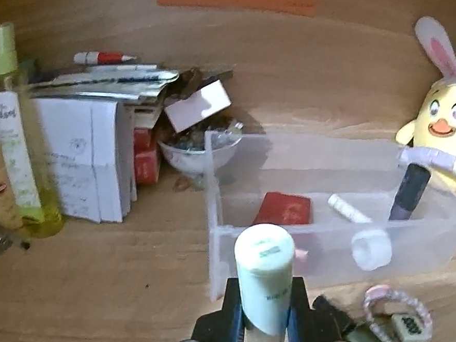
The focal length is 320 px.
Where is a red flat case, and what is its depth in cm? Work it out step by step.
Position in the image: (285, 208)
Endpoints: (259, 207), (312, 210)
Size in pixels = sqrt((312 - 259)^2 + (210 - 207)^2) = 53 px
True size: about 5.9 cm
Depth = focal length * true size / size in pixels = 320 * 5.9 / 53 = 35.6 cm
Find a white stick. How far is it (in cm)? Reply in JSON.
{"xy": [349, 210], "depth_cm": 35.1}
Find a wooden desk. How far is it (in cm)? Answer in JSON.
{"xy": [61, 313], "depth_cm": 21.4}
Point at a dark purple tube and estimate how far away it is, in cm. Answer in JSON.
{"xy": [409, 192], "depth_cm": 29.8}
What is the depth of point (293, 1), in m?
0.357
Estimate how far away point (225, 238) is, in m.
0.212
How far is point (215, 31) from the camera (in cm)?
36.4
